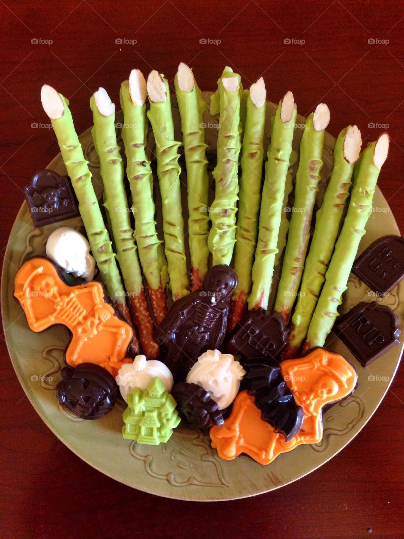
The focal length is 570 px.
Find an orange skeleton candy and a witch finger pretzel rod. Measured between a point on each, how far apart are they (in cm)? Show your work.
Orange skeleton candy: pixel (307, 393), depth ≈ 39.4 cm
Witch finger pretzel rod: pixel (120, 215), depth ≈ 40.8 cm
Difference across the image ≈ 18.0 cm
Depth difference = 40.8 - 39.4 = 1.4 cm
Straight-line distance = √(difference across the image² + depth difference²) = √(18.0² + 1.4²) = 18.1 cm
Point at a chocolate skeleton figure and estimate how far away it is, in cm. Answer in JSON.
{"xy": [73, 314], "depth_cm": 39.6}
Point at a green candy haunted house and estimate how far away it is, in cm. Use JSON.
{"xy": [150, 414], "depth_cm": 38.5}
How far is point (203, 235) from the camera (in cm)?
41.4
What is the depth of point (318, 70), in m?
0.460
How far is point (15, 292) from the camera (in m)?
0.395
